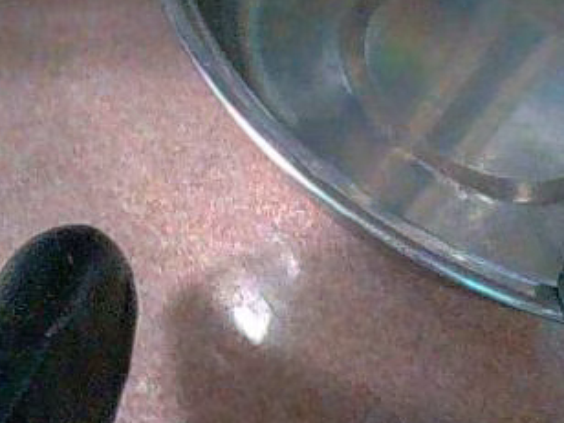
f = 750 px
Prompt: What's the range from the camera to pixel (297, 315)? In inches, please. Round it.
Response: I'd say 5in.

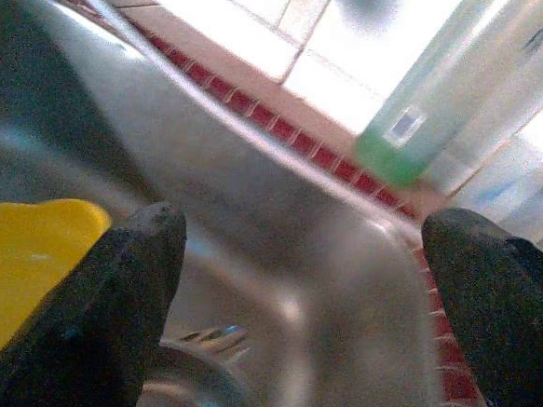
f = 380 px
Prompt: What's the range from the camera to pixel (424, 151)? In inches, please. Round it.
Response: I'd say 10in.

